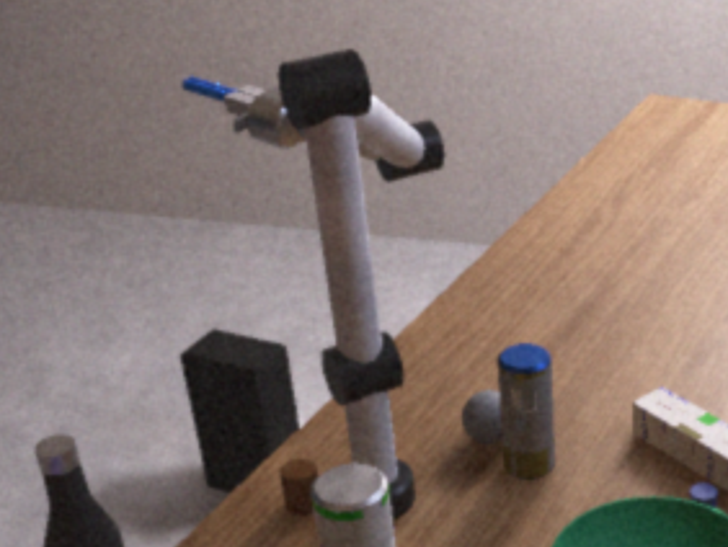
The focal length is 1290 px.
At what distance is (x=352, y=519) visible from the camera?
1.090m

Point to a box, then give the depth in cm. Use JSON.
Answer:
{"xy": [716, 450], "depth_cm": 122.9}

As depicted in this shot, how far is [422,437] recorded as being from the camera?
1.375 m

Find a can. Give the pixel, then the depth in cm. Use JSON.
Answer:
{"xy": [527, 411], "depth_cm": 124.4}

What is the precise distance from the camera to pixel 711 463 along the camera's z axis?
1.240 m

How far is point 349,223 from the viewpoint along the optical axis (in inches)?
44.22

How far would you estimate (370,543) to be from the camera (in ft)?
3.626

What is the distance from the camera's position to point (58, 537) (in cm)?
103.2

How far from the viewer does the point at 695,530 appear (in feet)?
3.768

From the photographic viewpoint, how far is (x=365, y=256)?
3.754 feet
